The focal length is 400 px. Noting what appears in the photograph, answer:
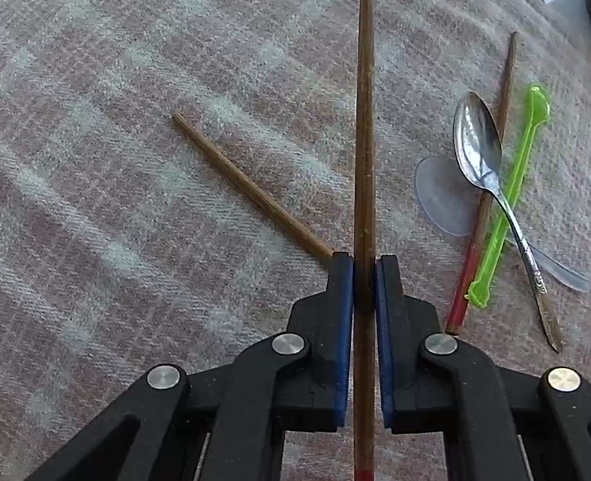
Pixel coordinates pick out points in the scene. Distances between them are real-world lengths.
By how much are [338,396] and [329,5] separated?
19.7 centimetres

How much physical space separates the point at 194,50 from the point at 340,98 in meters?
0.075

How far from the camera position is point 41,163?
0.145 metres

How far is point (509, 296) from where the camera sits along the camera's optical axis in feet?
0.641

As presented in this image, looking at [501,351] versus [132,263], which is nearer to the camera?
[132,263]

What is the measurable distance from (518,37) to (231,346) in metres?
0.278

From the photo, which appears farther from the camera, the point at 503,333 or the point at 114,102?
the point at 503,333

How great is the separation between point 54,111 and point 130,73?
40 mm

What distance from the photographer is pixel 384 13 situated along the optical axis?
0.655 ft

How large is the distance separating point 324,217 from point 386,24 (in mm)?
120

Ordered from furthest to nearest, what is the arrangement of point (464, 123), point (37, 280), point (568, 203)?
1. point (568, 203)
2. point (464, 123)
3. point (37, 280)

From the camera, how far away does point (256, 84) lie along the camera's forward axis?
0.571 ft

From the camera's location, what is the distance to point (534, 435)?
0.064 meters

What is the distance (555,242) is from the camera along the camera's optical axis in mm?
211

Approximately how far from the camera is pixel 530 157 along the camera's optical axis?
8.48 inches

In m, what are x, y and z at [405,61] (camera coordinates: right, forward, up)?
(0.060, 0.200, 0.099)

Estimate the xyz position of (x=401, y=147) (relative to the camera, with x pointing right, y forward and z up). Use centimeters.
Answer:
(5.3, 19.0, 4.6)

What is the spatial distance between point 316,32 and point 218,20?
0.170ft

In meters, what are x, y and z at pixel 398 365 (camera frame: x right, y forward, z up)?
(0.020, 0.078, -0.026)

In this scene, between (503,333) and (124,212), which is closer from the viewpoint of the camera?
(124,212)

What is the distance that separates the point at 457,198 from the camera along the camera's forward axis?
0.194 m

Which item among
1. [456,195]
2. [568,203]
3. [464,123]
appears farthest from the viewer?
[568,203]

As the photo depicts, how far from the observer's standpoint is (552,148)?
223mm
